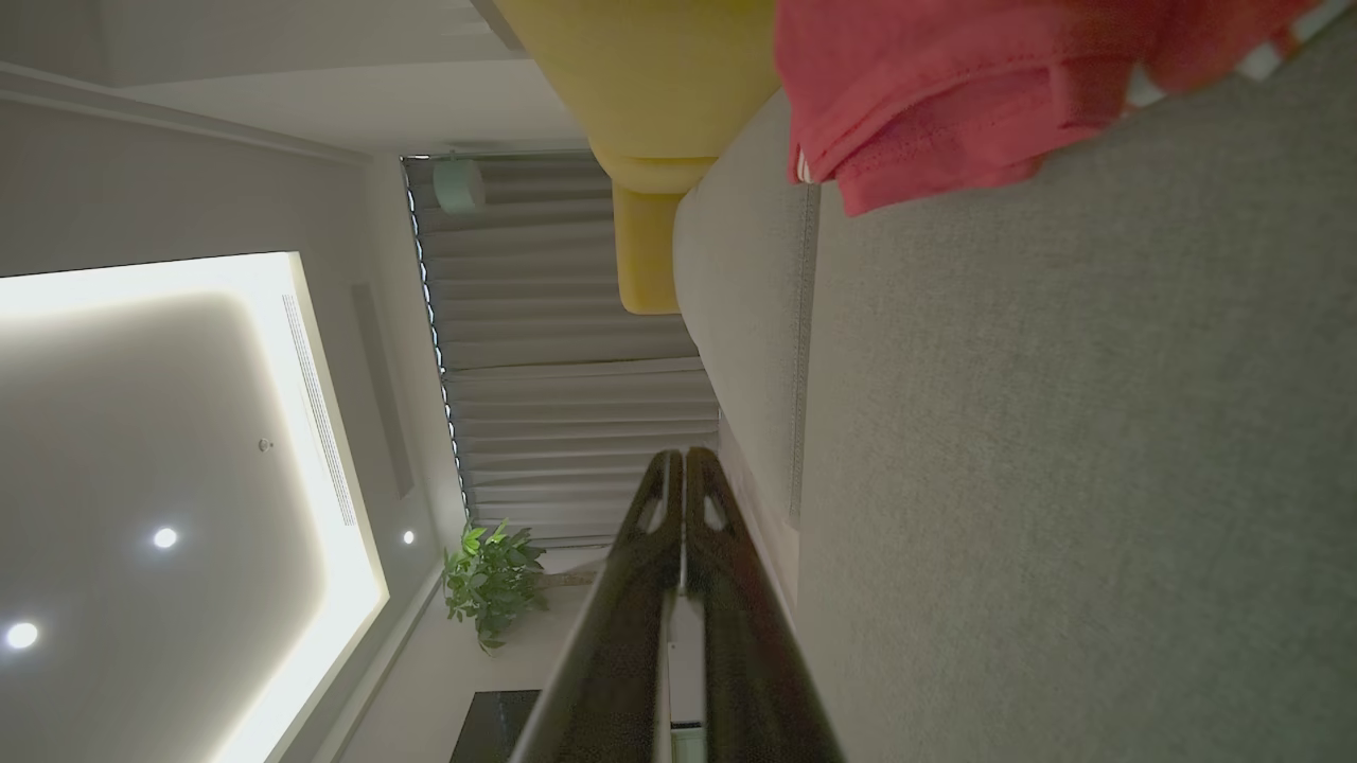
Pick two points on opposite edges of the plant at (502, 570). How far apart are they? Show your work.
Actual size ≈ 69.3 cm
Edge pixels: (449, 615), (532, 546)
Size in pixels = √((532 − 449)² + (615 − 546)²) = 108 px
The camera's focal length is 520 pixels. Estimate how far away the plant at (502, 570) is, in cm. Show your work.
Depth = focal length × actual size / size in pixels = 520 × 69.3 / 108 = 333.7 cm
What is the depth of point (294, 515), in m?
2.817
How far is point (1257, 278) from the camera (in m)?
0.094
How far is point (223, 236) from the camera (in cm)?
219.8
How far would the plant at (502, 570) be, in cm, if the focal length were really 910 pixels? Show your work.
Depth = focal length × actual size / size in pixels = 910 × 69.3 / 108 = 583.9 cm
